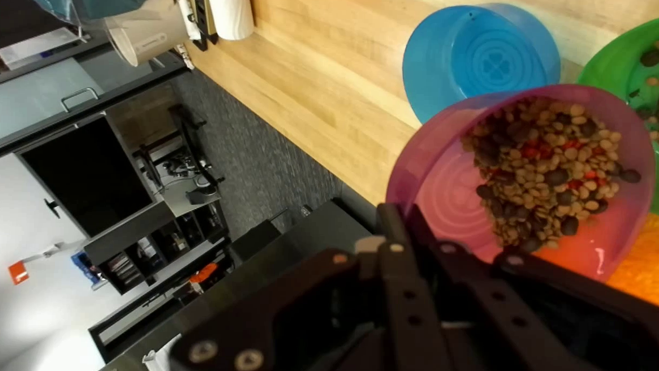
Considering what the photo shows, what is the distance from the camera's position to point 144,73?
3.53 m

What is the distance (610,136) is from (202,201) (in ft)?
16.43

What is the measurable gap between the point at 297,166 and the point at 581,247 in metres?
2.88

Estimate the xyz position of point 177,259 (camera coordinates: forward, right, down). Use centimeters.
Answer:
(521.5, -200.2, 97.5)

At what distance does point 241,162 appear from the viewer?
4.02 meters

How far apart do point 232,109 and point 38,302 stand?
3.04m

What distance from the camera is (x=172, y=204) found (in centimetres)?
473.8

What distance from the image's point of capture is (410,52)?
324mm

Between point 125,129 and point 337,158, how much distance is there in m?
4.12

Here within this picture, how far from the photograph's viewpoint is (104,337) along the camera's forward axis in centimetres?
453.1

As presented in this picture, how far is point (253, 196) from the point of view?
433.2cm

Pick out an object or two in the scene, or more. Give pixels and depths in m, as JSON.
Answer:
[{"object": "purple bowl", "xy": [450, 193], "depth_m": 0.205}, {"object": "green bowl", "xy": [606, 68], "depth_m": 0.237}, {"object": "blue bowl", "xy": [474, 62], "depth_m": 0.331}]

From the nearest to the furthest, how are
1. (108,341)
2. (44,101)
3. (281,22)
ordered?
(281,22) < (44,101) < (108,341)

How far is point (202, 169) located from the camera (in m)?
4.90

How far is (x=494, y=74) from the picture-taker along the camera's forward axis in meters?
0.32

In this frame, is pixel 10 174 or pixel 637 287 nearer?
pixel 637 287

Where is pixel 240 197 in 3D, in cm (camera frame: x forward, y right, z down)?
(478.0, -107.9, 14.3)
